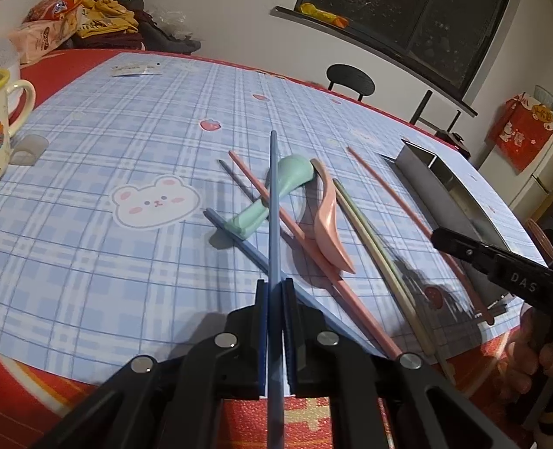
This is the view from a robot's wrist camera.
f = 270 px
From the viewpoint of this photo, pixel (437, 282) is twenty-two centimetres away.
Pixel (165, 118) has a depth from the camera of twenty-seven centimetres.
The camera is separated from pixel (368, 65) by one hundred twenty-one centimetres.
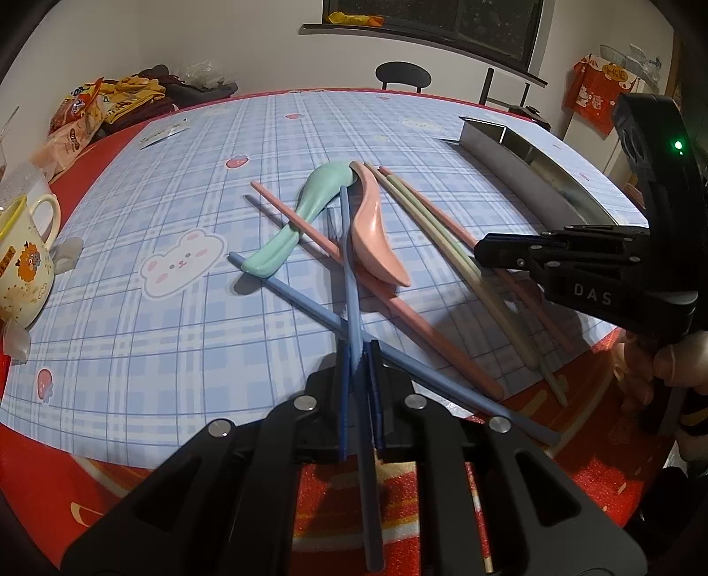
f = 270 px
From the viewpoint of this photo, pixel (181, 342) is twelve centimetres away.
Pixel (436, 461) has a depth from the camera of five centimetres.
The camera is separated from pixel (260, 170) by twenty-three centimetres.
